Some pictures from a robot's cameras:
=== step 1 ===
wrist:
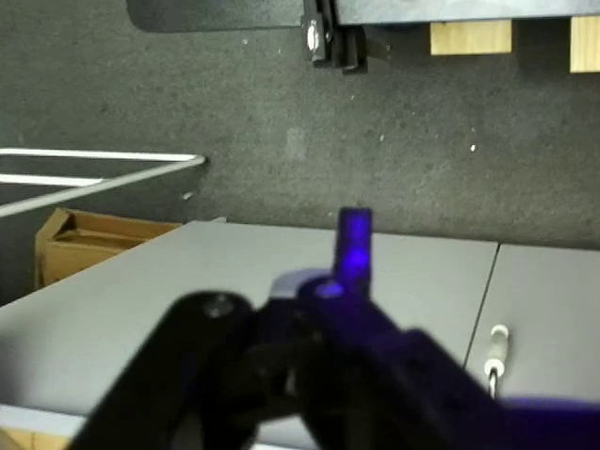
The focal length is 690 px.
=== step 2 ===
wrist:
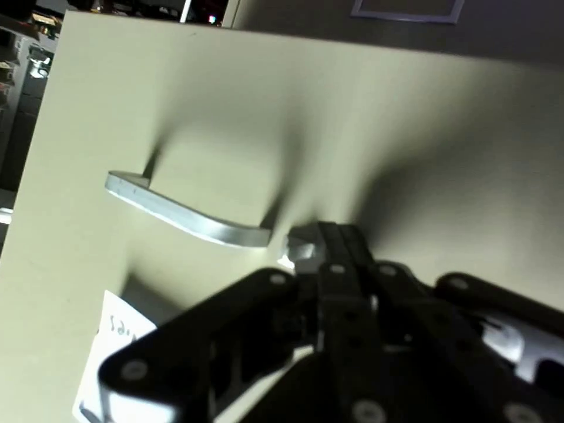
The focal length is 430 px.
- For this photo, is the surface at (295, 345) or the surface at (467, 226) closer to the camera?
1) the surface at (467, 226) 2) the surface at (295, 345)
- 2
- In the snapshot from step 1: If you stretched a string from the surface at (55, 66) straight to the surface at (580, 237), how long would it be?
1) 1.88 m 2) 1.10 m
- 2
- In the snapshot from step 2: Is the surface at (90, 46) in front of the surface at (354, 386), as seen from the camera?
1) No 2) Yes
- 1
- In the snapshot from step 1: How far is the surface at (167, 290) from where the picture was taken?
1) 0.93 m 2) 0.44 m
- 1
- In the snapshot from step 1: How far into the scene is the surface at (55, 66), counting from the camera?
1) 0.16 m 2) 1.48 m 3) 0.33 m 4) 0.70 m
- 2
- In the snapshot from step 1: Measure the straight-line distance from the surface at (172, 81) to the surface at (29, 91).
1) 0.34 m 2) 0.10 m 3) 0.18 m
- 1
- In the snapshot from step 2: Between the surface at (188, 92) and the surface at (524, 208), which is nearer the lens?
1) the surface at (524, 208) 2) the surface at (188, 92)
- 1
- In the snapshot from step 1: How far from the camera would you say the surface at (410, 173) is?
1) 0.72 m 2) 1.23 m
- 2
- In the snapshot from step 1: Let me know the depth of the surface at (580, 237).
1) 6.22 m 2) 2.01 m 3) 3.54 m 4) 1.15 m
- 4
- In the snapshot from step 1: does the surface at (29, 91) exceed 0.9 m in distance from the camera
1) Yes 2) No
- 1
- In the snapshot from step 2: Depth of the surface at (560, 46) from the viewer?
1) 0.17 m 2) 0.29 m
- 2
